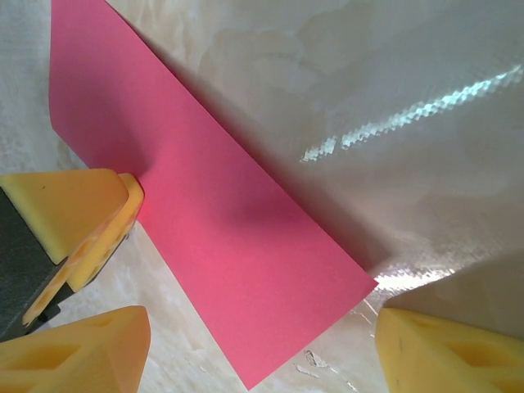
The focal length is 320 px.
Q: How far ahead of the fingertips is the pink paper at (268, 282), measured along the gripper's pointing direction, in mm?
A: 24 millimetres
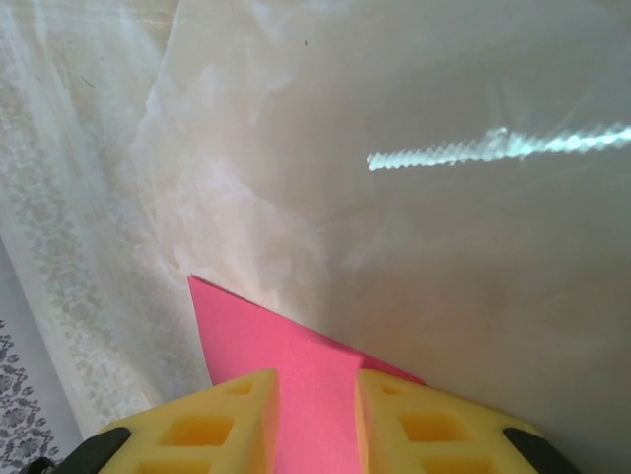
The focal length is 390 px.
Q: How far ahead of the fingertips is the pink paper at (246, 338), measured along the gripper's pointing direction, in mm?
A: 31 millimetres
